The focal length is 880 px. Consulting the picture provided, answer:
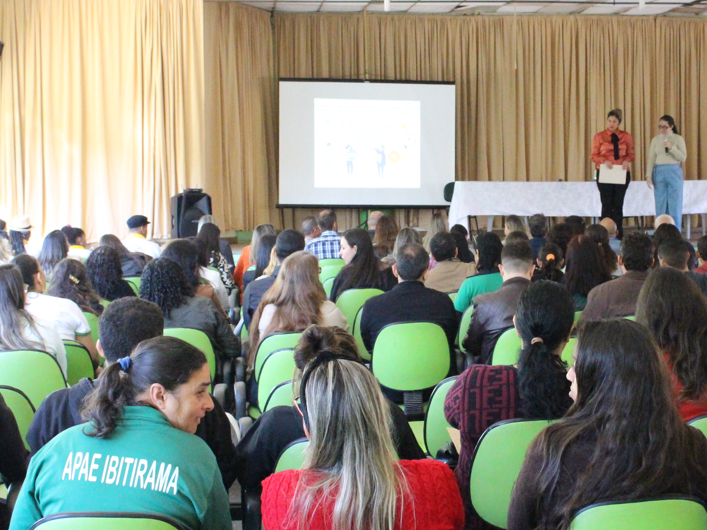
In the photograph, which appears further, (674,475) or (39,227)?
(39,227)

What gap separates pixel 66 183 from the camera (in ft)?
35.2

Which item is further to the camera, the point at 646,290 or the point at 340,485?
the point at 646,290

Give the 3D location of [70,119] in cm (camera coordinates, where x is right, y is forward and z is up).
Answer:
(-331, 1068, 171)

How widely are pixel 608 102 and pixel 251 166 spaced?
5.57 meters

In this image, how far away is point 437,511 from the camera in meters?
1.93

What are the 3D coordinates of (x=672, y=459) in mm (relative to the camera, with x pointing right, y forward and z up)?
(705, 1894, -431)

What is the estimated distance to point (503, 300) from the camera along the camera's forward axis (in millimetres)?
4044

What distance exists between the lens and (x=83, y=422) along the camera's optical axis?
2.43 metres

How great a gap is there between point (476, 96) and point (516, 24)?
4.06ft

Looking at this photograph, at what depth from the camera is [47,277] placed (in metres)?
5.69

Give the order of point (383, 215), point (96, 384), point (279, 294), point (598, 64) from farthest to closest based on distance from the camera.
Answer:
point (598, 64), point (383, 215), point (279, 294), point (96, 384)

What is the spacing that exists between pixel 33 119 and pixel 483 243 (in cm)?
714

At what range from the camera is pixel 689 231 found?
38.5ft

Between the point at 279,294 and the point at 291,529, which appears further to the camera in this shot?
the point at 279,294

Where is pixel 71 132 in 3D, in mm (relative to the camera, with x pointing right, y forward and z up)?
(-3295, 10691, 1562)

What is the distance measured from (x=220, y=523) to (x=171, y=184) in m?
9.06

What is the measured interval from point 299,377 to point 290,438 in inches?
6.7

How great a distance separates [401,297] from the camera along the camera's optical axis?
4.33 metres

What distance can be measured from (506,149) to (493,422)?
11.2 metres

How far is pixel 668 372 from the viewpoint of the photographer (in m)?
2.18

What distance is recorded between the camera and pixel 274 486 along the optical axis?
76.3 inches

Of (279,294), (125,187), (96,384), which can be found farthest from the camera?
(125,187)
